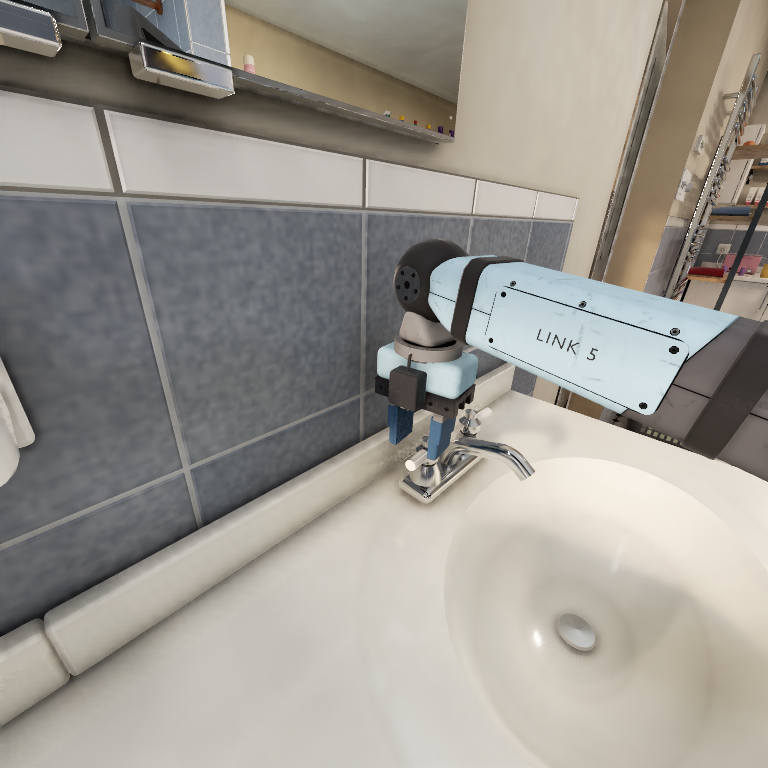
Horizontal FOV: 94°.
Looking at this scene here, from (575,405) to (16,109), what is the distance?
2354 mm

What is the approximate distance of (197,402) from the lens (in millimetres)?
293

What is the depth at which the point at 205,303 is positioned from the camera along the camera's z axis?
27.3 centimetres

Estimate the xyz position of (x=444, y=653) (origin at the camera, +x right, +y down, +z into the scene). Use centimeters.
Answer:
(5.1, 22.7, 30.2)

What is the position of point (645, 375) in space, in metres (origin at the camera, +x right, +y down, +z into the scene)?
(0.147, -0.005, 0.201)

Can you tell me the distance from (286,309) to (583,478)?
0.51 metres

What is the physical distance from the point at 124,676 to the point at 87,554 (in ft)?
0.32

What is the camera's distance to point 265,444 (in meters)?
0.36

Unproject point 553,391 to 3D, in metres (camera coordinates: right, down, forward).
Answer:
(0.533, 0.024, 1.128)

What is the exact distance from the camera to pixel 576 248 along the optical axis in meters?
0.86

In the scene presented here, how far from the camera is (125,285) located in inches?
9.19

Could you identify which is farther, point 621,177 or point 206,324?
point 621,177

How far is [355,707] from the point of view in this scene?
0.26 meters

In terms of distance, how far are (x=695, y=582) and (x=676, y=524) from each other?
7.2 centimetres

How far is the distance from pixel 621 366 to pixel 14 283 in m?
0.34

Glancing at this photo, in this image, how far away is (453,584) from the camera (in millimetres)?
377

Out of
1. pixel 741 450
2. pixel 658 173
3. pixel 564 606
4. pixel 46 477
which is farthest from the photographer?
pixel 658 173

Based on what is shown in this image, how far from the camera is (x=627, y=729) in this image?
34.1 cm

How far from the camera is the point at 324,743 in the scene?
24.3 centimetres

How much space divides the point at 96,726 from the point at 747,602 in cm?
60.2

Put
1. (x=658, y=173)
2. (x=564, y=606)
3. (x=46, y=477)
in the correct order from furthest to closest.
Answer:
(x=658, y=173)
(x=564, y=606)
(x=46, y=477)

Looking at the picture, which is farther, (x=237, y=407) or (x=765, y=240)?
(x=765, y=240)
